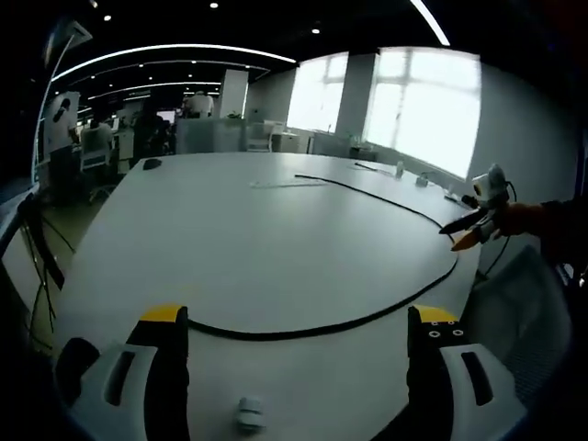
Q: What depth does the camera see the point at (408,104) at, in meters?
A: 2.011 meters
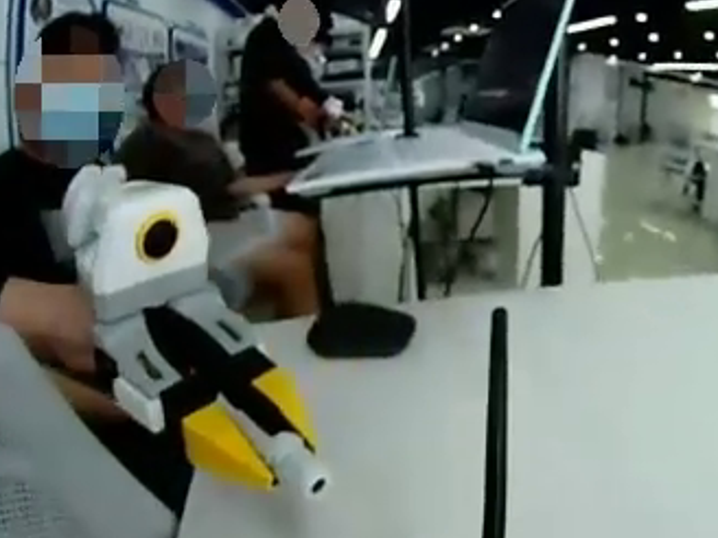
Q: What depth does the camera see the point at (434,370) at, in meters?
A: 0.372 meters
